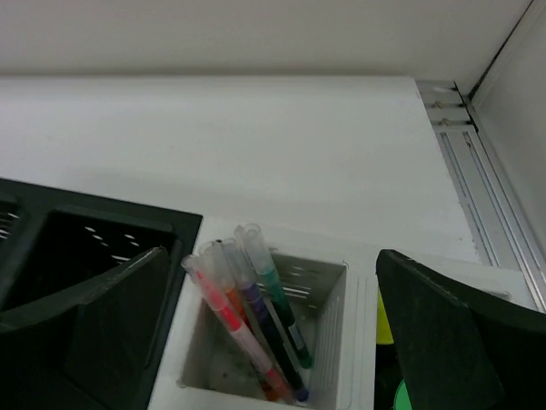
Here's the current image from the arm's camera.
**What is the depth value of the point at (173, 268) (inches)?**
Close to 7.5 in.

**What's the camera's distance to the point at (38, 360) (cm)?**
That's 7.0 cm.

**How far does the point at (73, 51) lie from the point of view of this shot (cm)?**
Roughly 39.8 cm from the viewpoint.

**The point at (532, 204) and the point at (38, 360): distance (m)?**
Estimated: 0.489 m.

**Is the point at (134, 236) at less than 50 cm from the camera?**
Yes

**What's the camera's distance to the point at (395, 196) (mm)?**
Maybe 374 mm.

